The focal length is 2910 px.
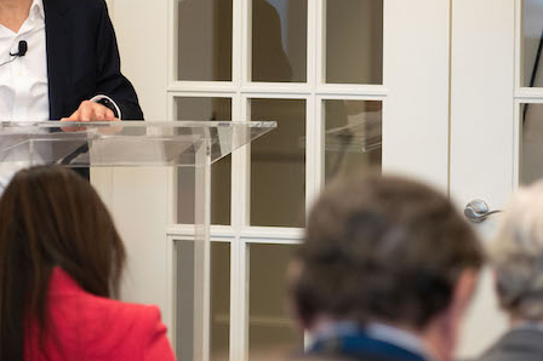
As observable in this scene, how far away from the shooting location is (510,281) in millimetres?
4116

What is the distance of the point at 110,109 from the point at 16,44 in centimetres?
30

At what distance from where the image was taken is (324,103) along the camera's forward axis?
8.39 m

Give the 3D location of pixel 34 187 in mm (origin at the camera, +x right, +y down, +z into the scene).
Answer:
(-404, 11, 4995)

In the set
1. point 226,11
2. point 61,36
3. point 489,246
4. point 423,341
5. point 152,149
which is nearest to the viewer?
point 423,341

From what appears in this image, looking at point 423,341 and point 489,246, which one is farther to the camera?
point 489,246

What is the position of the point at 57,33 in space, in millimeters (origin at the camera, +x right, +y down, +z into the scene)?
(-527, -363, 7200)

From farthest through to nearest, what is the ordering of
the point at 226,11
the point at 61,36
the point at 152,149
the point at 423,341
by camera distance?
the point at 226,11
the point at 61,36
the point at 152,149
the point at 423,341

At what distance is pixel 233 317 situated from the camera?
8.57 m

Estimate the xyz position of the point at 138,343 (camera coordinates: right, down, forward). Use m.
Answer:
(-0.22, 0.27, 4.83)

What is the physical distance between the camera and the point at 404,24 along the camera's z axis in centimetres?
820

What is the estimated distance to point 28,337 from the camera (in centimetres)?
477

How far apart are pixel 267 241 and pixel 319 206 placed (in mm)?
5113

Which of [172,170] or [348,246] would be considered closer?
[348,246]

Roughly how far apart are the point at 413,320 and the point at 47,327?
1.64 meters

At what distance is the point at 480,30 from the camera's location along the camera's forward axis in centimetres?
809

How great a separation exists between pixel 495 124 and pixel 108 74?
126cm

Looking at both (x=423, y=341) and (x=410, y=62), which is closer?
(x=423, y=341)

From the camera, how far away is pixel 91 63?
7281 millimetres

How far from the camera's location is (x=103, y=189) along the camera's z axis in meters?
7.03

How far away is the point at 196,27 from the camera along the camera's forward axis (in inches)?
335

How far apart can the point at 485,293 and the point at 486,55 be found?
695 mm

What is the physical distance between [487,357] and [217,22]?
4.61m
